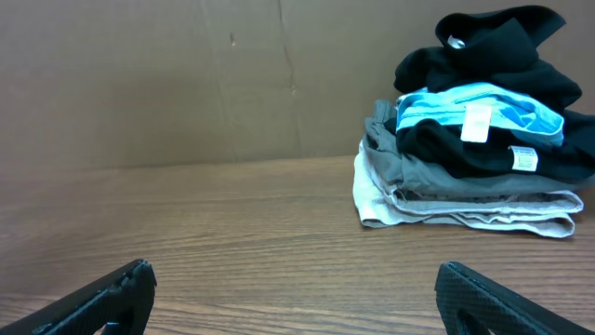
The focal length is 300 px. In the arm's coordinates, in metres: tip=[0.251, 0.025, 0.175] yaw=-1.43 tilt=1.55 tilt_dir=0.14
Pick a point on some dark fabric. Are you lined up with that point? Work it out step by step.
Dark fabric: pixel (503, 33)
Where the gripper would land if lowered vertically: below the image
Offset right in the image: about 0.268 m
Offset up in the image: about 0.347 m
Image right, in the arm's axes = (cos(yaw), sin(yaw)) = (cos(-1.43), sin(-1.43)) = (0.140, -0.990)
Image up, in the arm's axes = (-sin(yaw), cos(yaw)) = (0.990, 0.140)
Move = offset right * image right + offset up * image up = 0.268 * (0.140, -0.990) + 0.347 * (0.990, 0.140) = (0.381, -0.217) m
Goal = tip + move = (0.251, 0.025) + (0.381, -0.217) = (0.632, -0.192) m
Distance to move = sqrt(0.381^2 + (-0.217)^2) = 0.438 m
Lined up (within 0.02 m)? 0.438 >= 0.02, so no
